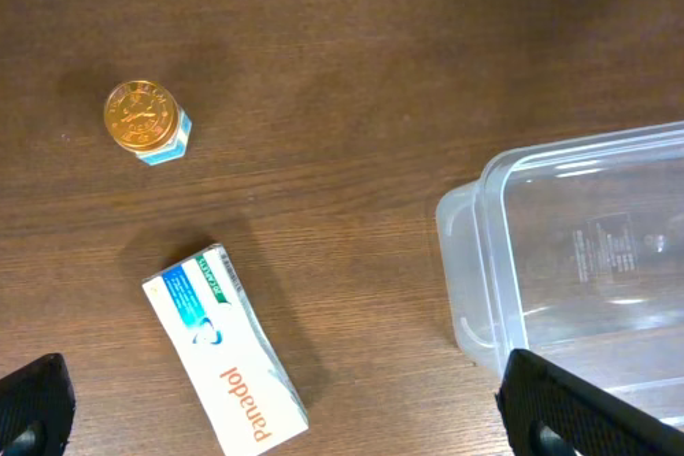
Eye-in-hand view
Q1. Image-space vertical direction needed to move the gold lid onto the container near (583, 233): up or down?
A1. down

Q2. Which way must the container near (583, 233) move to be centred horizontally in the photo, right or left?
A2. left

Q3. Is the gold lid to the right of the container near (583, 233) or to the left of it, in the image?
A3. left

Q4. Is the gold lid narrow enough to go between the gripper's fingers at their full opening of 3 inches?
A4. yes

